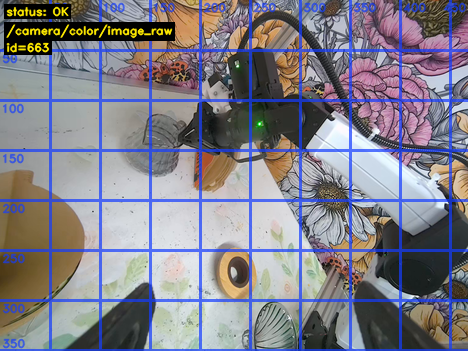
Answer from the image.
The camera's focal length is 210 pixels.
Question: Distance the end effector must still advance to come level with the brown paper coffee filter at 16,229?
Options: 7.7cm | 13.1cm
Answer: 7.7cm

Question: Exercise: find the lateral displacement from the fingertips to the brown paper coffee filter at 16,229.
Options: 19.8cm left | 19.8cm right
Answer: 19.8cm left

